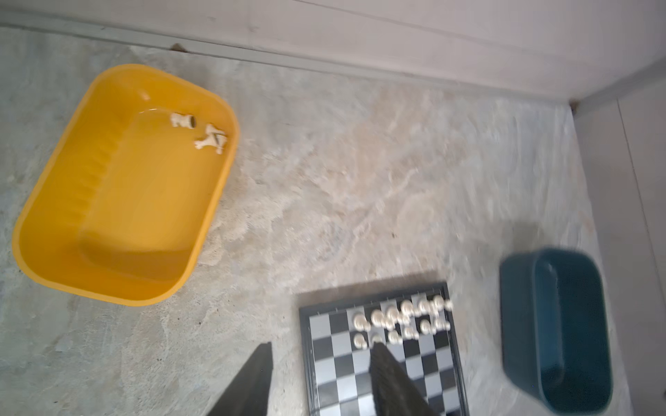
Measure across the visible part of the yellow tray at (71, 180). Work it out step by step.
Actual span ≈ 24.5 cm
Edges: (85, 296), (171, 75)
Span in the image = √((171 - 85)² + (296 - 75)²) = 237 px
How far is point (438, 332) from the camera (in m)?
0.37
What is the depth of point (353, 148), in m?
0.40
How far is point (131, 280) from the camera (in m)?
0.29
